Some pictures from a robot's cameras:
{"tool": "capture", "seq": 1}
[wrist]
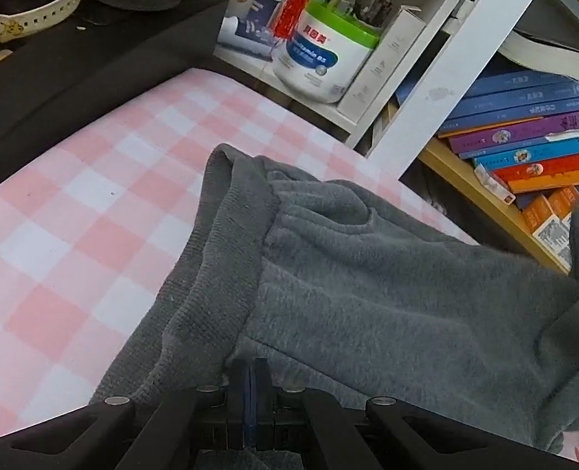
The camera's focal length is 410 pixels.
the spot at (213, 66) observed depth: 41.1 cm
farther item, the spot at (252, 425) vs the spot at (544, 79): The spot at (544, 79)
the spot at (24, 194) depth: 16.9 cm
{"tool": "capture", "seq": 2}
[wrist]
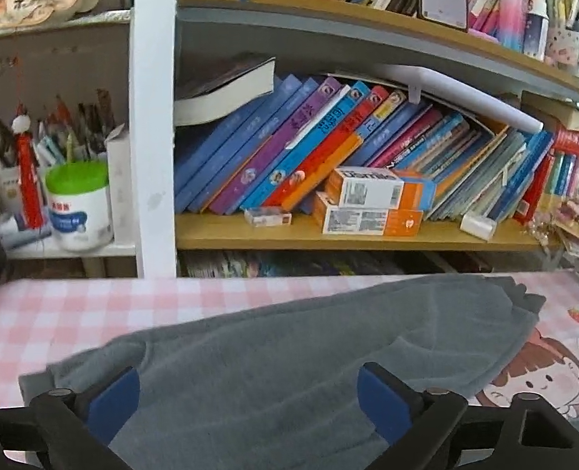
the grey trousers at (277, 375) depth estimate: 33.6 cm
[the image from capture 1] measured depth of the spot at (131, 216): 19.6 cm
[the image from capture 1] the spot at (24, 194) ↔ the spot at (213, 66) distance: 29.2 cm
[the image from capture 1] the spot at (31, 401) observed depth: 11.3 cm
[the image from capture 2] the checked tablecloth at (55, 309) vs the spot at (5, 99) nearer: The checked tablecloth at (55, 309)
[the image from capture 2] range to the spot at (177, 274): 48.4 cm
